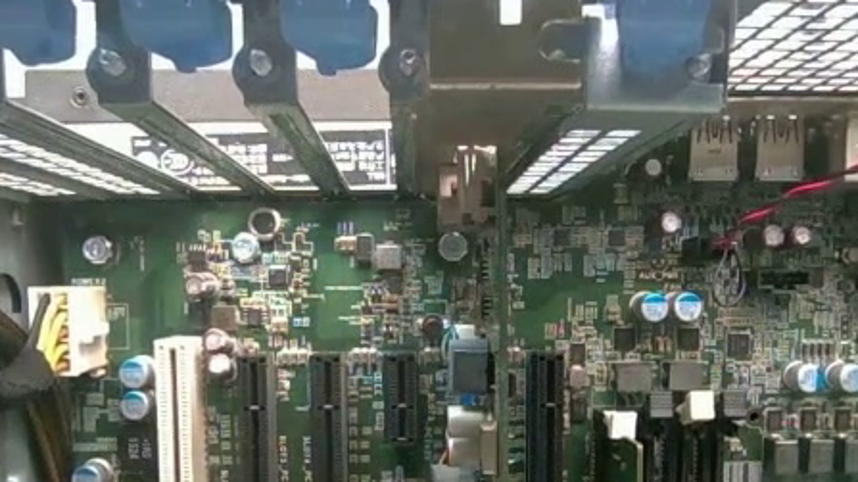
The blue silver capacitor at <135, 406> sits 210 mm from the camera.
